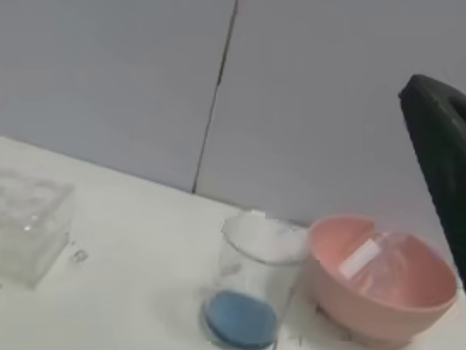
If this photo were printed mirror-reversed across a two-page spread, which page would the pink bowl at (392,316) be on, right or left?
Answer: Left.
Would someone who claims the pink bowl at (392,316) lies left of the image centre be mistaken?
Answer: Yes.
